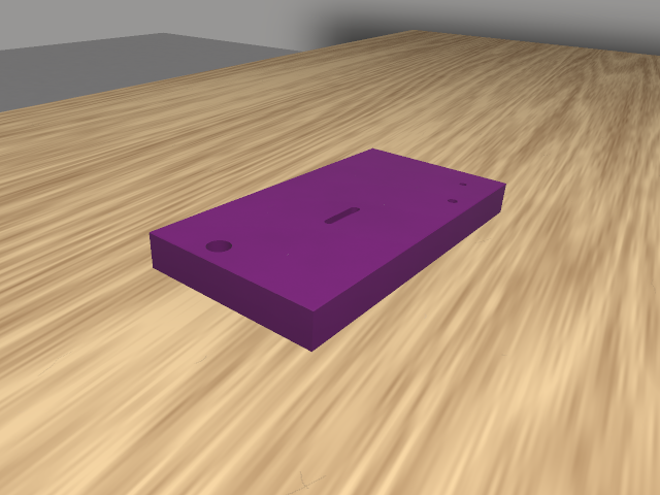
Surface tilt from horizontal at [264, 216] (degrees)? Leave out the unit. 0
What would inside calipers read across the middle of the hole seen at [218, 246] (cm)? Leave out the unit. 1.2
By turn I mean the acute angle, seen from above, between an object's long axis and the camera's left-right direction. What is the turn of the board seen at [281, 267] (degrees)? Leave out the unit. 52
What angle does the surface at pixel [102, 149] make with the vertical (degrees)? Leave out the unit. 90
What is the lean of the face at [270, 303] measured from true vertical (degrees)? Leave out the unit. 0
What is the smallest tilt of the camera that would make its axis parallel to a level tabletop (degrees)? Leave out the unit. 27
